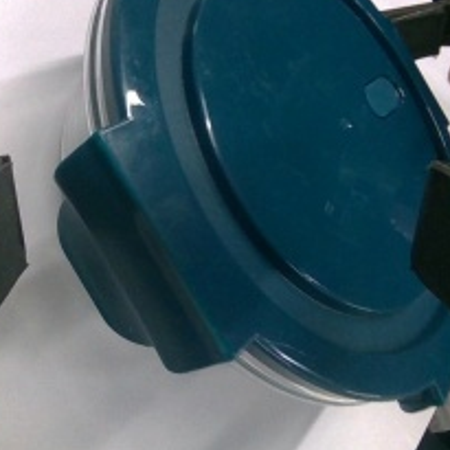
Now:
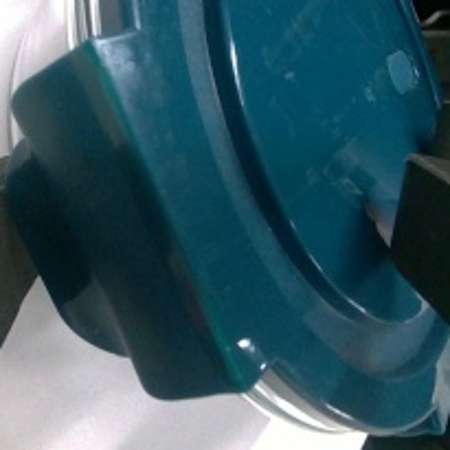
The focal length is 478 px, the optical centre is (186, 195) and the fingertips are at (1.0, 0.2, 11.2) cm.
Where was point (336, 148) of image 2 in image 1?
[314, 176]
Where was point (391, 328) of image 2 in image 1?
[386, 317]
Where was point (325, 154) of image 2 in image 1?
[303, 183]
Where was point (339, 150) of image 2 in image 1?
[316, 177]
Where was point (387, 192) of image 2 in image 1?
[373, 205]
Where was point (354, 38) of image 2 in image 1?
[328, 79]
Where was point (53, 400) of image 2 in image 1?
[116, 397]
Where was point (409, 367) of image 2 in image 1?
[405, 348]
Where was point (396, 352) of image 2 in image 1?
[391, 336]
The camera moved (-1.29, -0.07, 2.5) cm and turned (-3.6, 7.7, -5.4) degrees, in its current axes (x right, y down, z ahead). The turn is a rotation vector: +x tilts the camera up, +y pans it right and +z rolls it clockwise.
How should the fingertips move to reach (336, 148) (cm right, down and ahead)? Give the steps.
In image 1: (314, 176)
Lens distortion: small
With the camera's turn undone = (314, 176) rotated by (3.6, -7.7, 5.4) degrees = (250, 156)
Parallax in x = 250 − 336 = -86 px
Pixels from centre = 250 − 186 = 64 px
Depth = (focal length × move right − pixels from centre × move ahead) ÷ parallax = (478 × (-1.29) − 64 × 2.5) ÷ (-86) = (-616.62 − 160) ÷ (-86) = -776.62 ÷ (-86) = 9.0 cm
Right of the camera = (x − centre x) × depth ÷ focal length = (336 − 186) × 9.0 ÷ 478 = 2.8 cm
Down from the camera = (y − centre y) × depth ÷ focal length = (148 − 195) × 9.0 ÷ 478 = -0.9 cm
Offset = (right, down, depth) − fingertips = (2.8, -0.9, 9.0) − (1.0, 0.2, 11.2) = (1.8, -1.1, -2.2) cm
Between the fingers? maybe
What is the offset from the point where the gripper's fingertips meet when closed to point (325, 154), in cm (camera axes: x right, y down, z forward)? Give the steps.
In image 1: (303, 183)
Lens distortion: small
With the camera's turn undone = (303, 183) rotated by (3.6, -7.7, 5.4) degrees = (239, 161)
Parallax in x = 239 − 325 = -86 px
Pixels from centre = 239 − 186 = 53 px
Depth = (focal length × move right − pixels from centre × move ahead) ÷ parallax = (478 × (-1.29) − 53 × 2.5) ÷ (-86) = (-616.62 − 132.5) ÷ (-86) = -749.12 ÷ (-86) = 8.7 cm
Right of the camera = (x − centre x) × depth ÷ focal length = (325 − 186) × 8.7 ÷ 478 = 2.5 cm
Down from the camera = (y − centre y) × depth ÷ focal length = (154 − 195) × 8.7 ÷ 478 = -0.7 cm
Offset = (right, down, depth) − fingertips = (2.5, -0.7, 8.7) − (1.0, 0.2, 11.2) = (1.5, -0.9, -2.5) cm
Between the fingers? maybe
